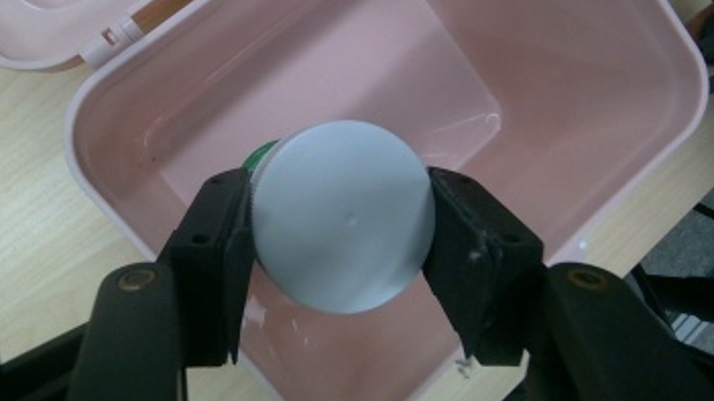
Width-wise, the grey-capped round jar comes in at 3.8 centimeters.
